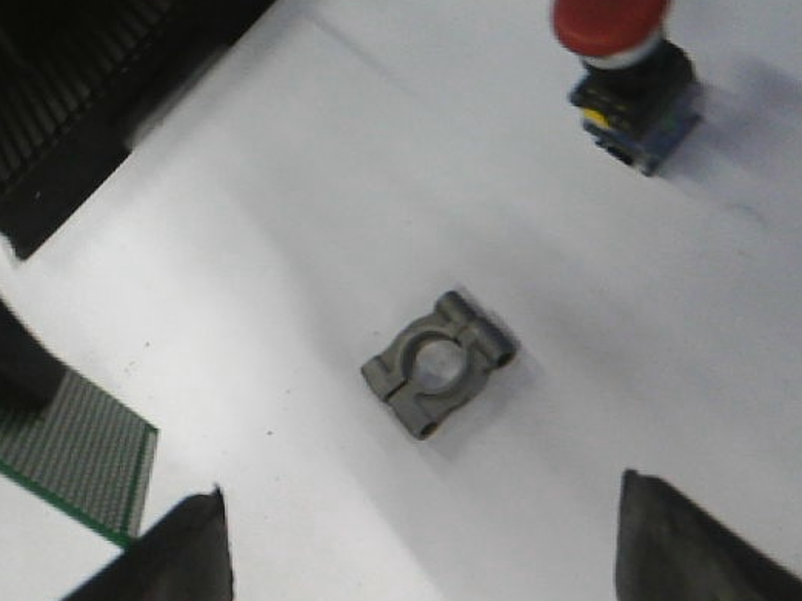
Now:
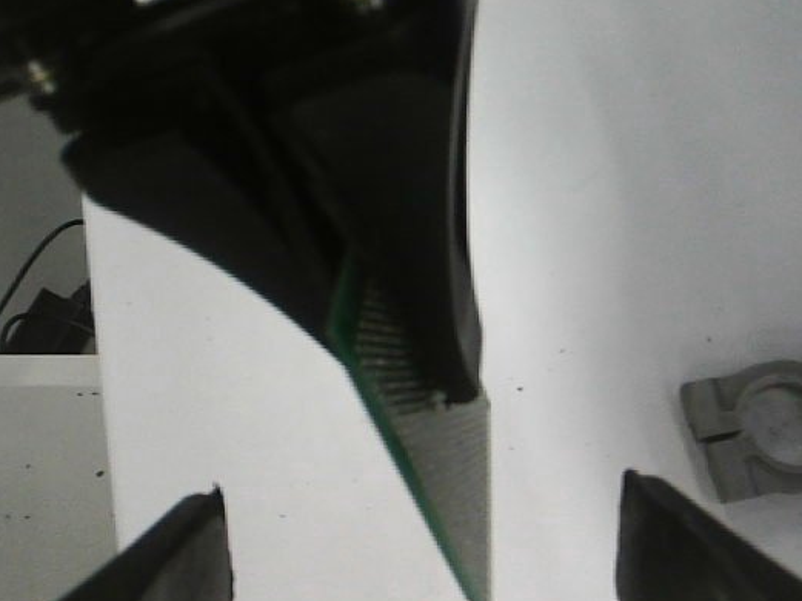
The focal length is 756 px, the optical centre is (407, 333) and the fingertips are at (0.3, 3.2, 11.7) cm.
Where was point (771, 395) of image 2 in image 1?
[427, 349]
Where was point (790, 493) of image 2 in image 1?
[462, 407]
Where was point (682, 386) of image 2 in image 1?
[361, 369]
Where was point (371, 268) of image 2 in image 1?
out of view
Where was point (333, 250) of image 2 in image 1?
out of view
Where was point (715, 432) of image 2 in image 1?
[388, 390]
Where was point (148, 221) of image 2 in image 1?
out of view
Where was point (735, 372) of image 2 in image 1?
[390, 344]
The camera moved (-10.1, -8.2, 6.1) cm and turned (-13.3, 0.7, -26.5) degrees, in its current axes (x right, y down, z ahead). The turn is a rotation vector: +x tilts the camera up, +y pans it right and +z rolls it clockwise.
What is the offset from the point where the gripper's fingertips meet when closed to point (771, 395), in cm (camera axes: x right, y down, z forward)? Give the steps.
Same point in image 1: (427, 349)
Lens distortion: small
Corrected for the turn = (427, 349) rotated by (13.3, -0.7, 26.5) degrees = (450, 183)
Parallax in x = 450 - 771 = -321 px
Pixels from centre = 450 - 407 = 43 px
Depth = (focal length × move right - pixels from centre × move ahead) / parallax = (756 × (-10.1) - 43 × 6.1) / (-321) = (-7635.6 - 262.3) / (-321) = -7897.9 / (-321) = 24.6 cm
Right of the camera = (x - centre x) × depth / focal length = (771 - 407) × 24.6 / 756 = 11.8 cm
Down from the camera = (y - centre y) × depth / focal length = (395 - 333) × 24.6 / 756 = 2.0 cm
Offset = (right, down, depth) - fingertips = (11.8, 2.0, 24.6) - (0.3, 3.2, 11.7) = (11.5, -1.2, 12.9) cm
Is that point where the fingertips would close? no
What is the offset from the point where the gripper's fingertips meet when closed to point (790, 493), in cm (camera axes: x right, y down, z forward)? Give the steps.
Same point in image 1: (462, 407)
Lens distortion: small
Corrected for the turn = (462, 407) rotated by (13.3, -0.7, 26.5) degrees = (454, 252)
Parallax in x = 454 - 790 = -336 px
Pixels from centre = 454 - 407 = 47 px
Depth = (focal length × move right - pixels from centre × move ahead) / parallax = (756 × (-10.1) - 47 × 6.1) / (-336) = (-7635.6 - 286.7) / (-336) = -7922.3 / (-336) = 23.6 cm
Right of the camera ≈ 11.8 cm
Down from the camera ≈ 4.9 cm
Offset = (right, down, depth) - fingertips = (11.8, 4.9, 23.6) - (0.3, 3.2, 11.7) = (11.5, 1.7, 11.9) cm
Is that point where the fingertips would close? no
